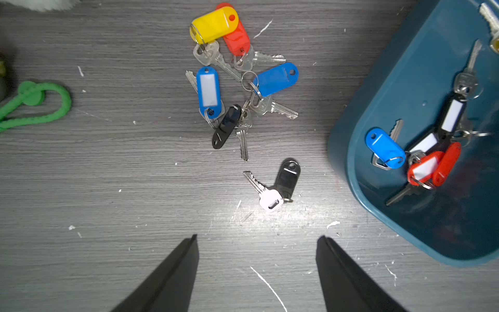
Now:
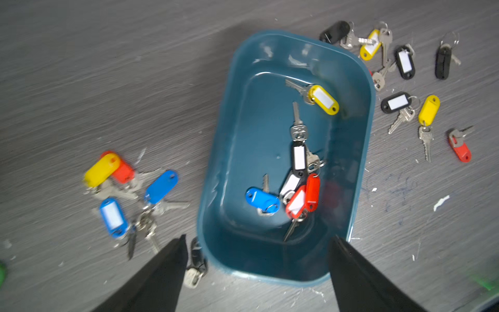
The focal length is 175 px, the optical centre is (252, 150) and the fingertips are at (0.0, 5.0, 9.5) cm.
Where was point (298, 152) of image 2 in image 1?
[453, 108]
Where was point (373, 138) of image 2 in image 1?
out of view
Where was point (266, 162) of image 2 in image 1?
[408, 105]
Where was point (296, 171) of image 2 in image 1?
[441, 131]
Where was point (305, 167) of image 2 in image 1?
[452, 130]
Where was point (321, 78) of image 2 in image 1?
out of view
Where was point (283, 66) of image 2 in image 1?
out of view
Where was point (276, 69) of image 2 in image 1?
out of view
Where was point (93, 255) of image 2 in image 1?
[171, 128]
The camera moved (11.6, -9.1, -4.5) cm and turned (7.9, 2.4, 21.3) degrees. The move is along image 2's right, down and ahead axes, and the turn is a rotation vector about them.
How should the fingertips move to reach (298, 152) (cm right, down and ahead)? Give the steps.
Same point in image 1: (453, 108)
Lens distortion: small
Without the rotation = (453, 108) rotated by (-7.9, -2.4, -21.3) degrees = (406, 71)
Shift in x = 406 − 298 = 108 px
Pixels from centre = 406 − 252 = 154 px
Depth = (focal length × move right − pixels from centre × move ahead) / shift = (175 × 11.6 − 154 × (-4.5)) / 108 = (2030 − (-693)) / 108 = 2723 / 108 = 25.2 cm
Right of the camera = (x − centre x) × depth / focal length = (298 − 252) × 25.2 / 175 = 6.6 cm
Down from the camera = (y − centre y) × depth / focal length = (152 − 150) × 25.2 / 175 = 0.3 cm
From the fingertips = (right, down, depth) − fingertips = (6.6, 0.3, 25.2) − (0.0, 5.0, 9.5) = (6.6, -4.7, 15.7) cm
Is that point where the fingertips would close? no
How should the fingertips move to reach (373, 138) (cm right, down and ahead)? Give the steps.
Same point in image 1: out of view, so can't triangulate
Estimated depth ≈ 26.3 cm
Right of the camera = (x − centre x) × depth / focal length = (373 − 252) × 26.3 / 175 = 18.2 cm
Down from the camera = (y − centre y) × depth / focal length = (138 − 150) × 26.3 / 175 = -1.8 cm
From the fingertips = (right, down, depth) − fingertips = (18.2, -1.8, 26.3) − (0.0, 5.0, 9.5) = (18.2, -6.8, 16.8) cm
Is that point where the fingertips would close? no
